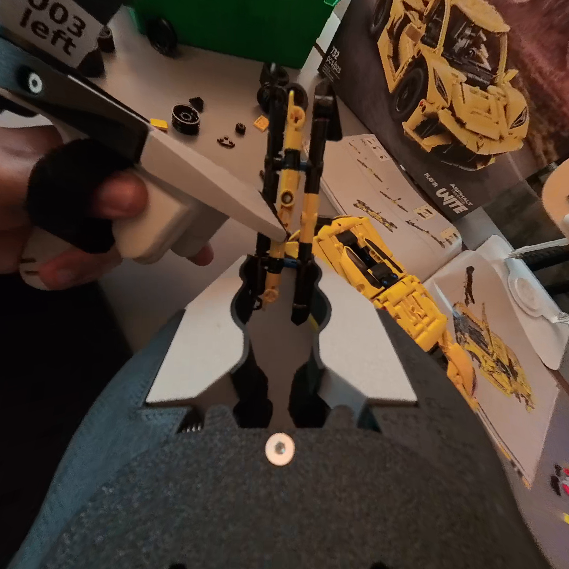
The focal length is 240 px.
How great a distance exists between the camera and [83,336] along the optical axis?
0.16 m

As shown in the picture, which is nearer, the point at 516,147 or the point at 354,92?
the point at 516,147

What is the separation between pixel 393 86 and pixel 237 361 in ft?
1.67

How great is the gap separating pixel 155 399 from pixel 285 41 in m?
0.52

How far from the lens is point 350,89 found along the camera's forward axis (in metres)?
0.43

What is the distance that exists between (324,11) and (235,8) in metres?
0.14

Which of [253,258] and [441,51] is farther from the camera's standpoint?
[441,51]

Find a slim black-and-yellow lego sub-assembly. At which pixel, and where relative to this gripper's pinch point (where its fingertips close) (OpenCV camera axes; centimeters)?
(292, 197), offset (0.5, -2.5, -4.2)

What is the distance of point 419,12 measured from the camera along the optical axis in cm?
33.1

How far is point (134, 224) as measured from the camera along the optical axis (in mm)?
106

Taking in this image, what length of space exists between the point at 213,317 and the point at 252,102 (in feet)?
1.24

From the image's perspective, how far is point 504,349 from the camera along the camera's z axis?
0.35 metres

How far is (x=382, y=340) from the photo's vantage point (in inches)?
3.14

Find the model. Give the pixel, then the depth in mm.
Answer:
[498, 348], 350 mm

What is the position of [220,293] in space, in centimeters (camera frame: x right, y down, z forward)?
(-2.8, 0.4, 10.2)

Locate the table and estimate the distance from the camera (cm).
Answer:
(148, 292), 20.1 cm

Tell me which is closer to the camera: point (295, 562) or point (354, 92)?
point (295, 562)

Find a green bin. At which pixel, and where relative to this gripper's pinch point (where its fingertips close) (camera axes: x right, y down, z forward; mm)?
(234, 28), offset (-70, -346, 184)

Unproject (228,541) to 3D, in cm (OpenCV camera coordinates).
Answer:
(-0.9, 4.2, 3.8)

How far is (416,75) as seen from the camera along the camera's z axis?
36.5 cm

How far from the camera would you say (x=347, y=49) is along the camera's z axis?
40.4 cm
